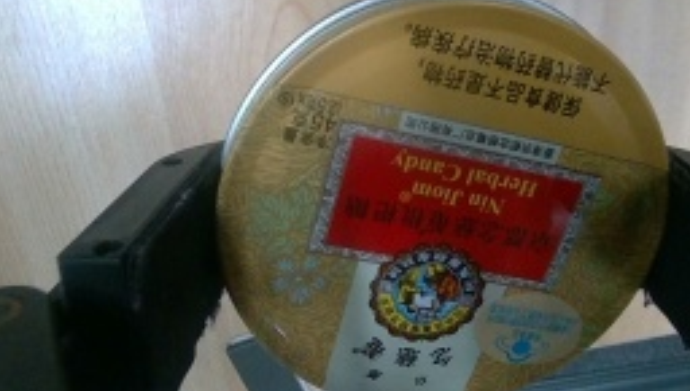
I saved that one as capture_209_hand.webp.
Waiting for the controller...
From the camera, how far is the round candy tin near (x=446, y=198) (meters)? 0.078
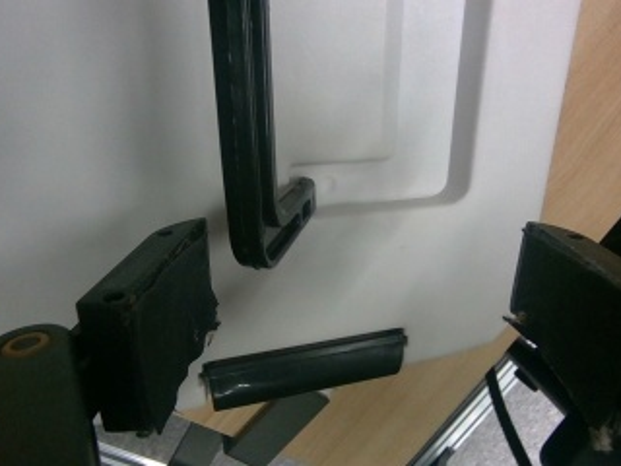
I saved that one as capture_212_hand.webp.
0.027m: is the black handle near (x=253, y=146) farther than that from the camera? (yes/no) yes
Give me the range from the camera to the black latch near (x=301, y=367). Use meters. 0.137
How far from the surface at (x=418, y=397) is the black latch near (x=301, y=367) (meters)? 0.087
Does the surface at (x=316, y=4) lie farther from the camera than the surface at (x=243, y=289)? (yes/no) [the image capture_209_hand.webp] yes
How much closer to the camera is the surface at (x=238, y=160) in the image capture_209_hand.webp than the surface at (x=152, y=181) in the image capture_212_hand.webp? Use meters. 0.028
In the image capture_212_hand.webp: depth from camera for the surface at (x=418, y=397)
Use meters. 0.197
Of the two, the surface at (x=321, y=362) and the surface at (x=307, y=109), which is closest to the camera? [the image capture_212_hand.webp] surface at (x=307, y=109)
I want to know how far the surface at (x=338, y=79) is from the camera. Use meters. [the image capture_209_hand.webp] 0.072
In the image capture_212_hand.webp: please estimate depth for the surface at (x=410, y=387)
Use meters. 0.193
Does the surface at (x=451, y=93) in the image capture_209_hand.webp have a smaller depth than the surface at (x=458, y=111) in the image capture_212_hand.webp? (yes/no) yes
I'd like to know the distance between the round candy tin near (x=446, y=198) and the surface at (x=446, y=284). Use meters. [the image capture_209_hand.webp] 0.013
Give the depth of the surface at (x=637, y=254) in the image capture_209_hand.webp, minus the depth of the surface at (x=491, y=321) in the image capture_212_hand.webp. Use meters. -0.075
